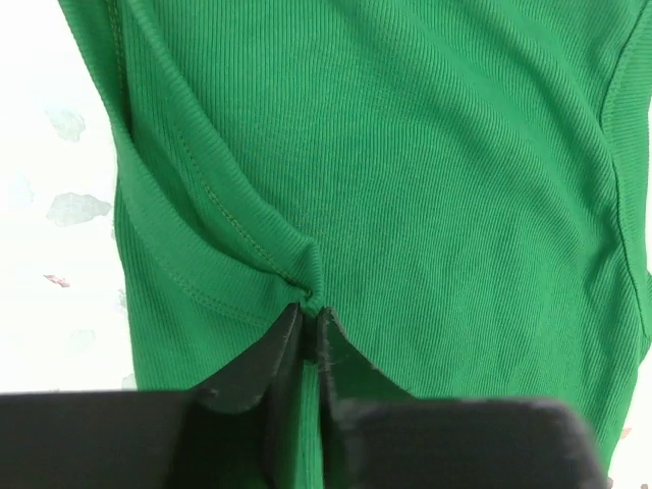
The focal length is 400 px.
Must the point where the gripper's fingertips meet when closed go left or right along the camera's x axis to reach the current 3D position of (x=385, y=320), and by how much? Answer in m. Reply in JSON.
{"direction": "right", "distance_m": 0.033}

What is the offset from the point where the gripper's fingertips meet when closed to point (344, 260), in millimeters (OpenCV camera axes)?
(13, -19, 24)

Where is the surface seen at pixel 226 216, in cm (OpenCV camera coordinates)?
(-4.1, -1.2, 15.4)

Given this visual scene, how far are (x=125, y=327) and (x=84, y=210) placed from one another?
51mm

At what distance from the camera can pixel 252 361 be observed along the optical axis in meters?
0.091

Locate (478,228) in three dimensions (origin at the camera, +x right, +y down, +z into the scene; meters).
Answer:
(0.068, -0.009, 0.184)

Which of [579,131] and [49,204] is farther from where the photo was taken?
[579,131]

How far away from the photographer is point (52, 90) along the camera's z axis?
0.141 meters

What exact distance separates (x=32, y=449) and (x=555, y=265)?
0.718 ft

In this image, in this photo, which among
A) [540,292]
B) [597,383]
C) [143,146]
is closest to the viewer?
[143,146]

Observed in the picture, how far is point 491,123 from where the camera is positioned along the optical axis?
0.540 feet

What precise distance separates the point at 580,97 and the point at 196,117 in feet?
0.526

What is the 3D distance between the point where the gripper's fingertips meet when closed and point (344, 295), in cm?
3.2

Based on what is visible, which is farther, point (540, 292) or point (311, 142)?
point (540, 292)

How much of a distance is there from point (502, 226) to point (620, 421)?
15.2 centimetres

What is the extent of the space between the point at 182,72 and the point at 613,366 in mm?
257

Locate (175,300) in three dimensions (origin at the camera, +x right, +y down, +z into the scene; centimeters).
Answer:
(-6.4, 2.1, 16.1)

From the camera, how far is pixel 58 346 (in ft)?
0.532

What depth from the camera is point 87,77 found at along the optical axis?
14.2 cm

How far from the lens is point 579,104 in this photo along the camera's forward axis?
0.561 ft

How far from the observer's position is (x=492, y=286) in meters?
0.194

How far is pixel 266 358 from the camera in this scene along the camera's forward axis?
93mm

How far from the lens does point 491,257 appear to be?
0.190 m

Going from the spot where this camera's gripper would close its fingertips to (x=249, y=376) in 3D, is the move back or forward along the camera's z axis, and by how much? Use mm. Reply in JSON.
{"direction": "back", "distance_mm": 66}

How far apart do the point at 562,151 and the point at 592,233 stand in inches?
1.85

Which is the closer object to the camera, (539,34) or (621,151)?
(539,34)

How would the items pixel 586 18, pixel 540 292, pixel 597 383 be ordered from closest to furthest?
pixel 586 18
pixel 540 292
pixel 597 383
